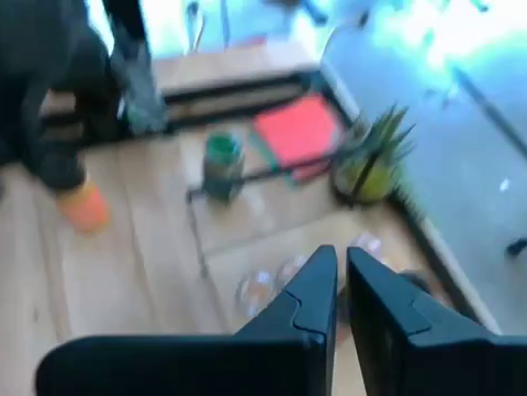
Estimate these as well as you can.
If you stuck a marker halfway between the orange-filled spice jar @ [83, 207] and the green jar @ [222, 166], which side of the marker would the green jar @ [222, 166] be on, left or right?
right
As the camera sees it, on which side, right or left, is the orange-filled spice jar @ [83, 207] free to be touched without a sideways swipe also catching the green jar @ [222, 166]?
left
